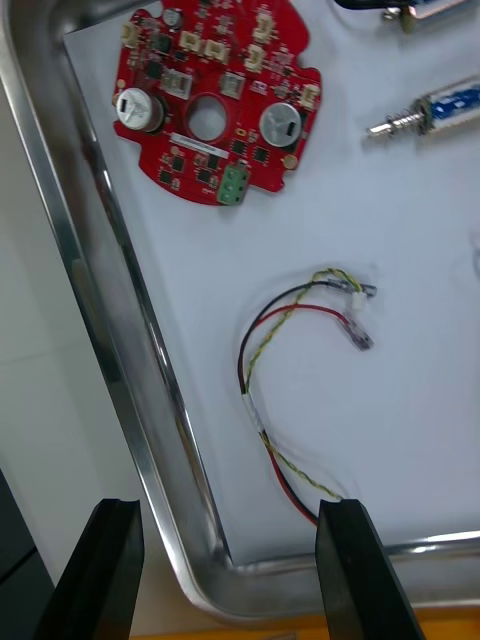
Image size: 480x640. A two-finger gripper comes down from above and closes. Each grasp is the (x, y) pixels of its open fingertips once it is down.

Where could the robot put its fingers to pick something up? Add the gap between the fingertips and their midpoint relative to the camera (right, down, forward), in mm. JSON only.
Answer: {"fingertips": [[243, 153], [325, 108]], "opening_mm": 38, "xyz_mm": [22, -81, 168]}

